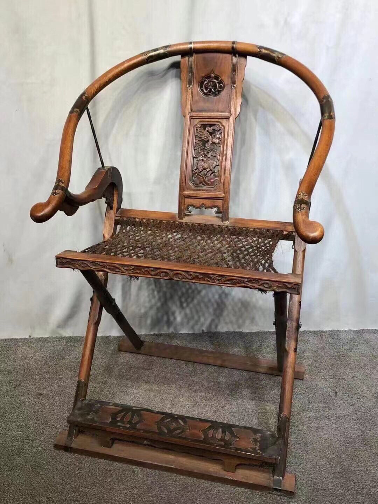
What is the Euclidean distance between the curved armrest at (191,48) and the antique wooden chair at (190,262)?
~61 centimeters
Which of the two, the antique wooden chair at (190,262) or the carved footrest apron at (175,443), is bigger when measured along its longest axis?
the antique wooden chair
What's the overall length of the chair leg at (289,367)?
~63 centimeters
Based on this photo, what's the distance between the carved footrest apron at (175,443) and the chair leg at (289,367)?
~34 centimeters
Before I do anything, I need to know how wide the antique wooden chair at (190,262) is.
~63 centimeters
